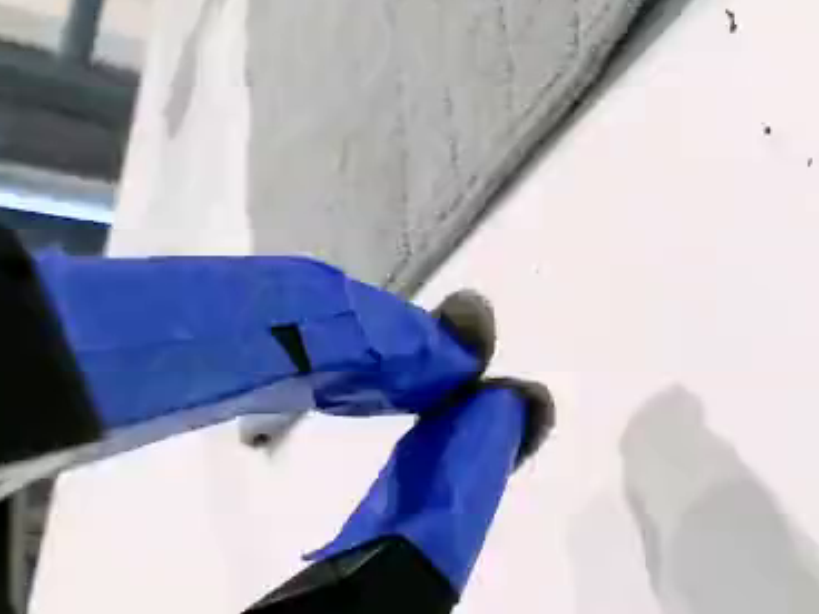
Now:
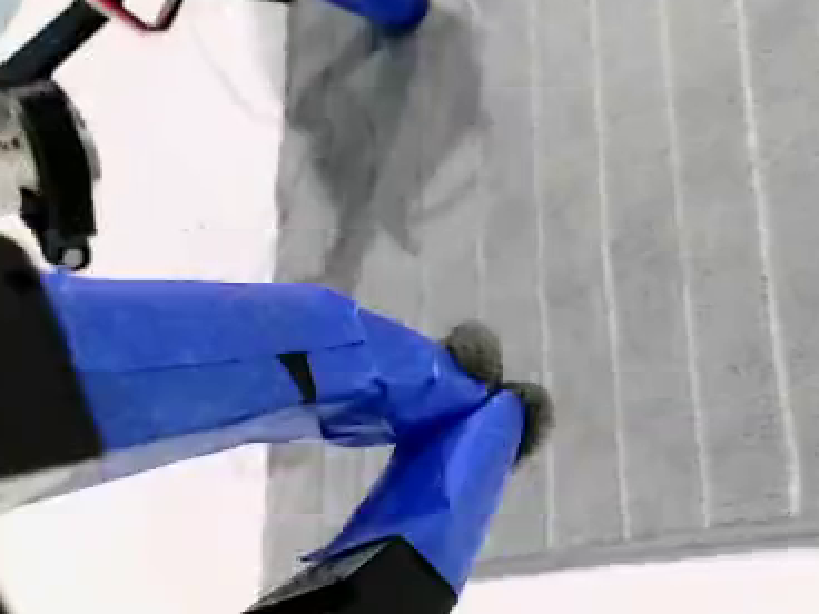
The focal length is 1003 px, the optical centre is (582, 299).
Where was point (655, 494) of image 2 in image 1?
[496, 121]
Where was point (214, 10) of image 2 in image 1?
out of view
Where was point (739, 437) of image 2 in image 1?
out of view
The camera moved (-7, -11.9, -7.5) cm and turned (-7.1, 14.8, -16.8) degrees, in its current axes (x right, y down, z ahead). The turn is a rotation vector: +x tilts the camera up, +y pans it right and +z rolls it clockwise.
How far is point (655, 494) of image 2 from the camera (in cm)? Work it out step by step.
Match in image 1: (496, 121)
Lens distortion: small
With the camera's turn undone = (496, 121) rotated by (7.1, -14.8, 16.8) degrees = (300, -81)
Disparity in y = -81 - 494 = -575 px
Pixels from centre = -81 - 299 = -380 px
Depth = (focal length * move down - pixels from centre * move ahead) / disparity = (1003 * (-11.9) - (-380) * (-7.5)) / (-575) = (-11935.7 - 2850) / (-575) = -14785.7 / (-575) = 25.7 cm
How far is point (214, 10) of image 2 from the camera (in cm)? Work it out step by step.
Match in image 1: out of view, so can't triangulate
Estimated depth ≈ 44.8 cm
